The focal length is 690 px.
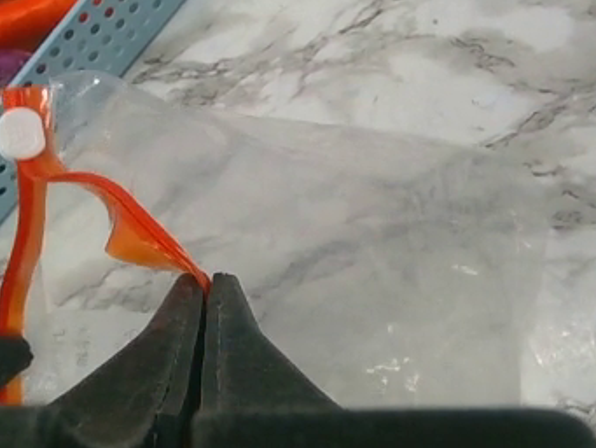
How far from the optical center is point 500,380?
375mm

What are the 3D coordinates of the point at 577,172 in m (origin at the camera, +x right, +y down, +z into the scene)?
(0.154, -0.029, 0.392)

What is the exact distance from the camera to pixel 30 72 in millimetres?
433

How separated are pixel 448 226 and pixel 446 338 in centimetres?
6.4

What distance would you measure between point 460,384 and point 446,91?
0.174 m

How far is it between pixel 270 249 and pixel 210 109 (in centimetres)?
11.4

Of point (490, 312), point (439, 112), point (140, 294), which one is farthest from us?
point (140, 294)

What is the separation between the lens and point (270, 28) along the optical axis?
48.2cm

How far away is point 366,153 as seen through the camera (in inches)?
17.07

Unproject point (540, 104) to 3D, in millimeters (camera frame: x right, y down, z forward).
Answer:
(140, -70, 409)

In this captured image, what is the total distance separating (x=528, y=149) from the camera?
40.4 cm

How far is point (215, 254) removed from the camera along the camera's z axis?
44.7 cm

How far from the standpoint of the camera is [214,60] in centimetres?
49.0

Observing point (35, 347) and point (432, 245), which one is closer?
point (432, 245)

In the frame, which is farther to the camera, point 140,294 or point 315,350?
point 140,294

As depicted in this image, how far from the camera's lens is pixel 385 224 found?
418 mm

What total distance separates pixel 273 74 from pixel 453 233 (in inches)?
6.52
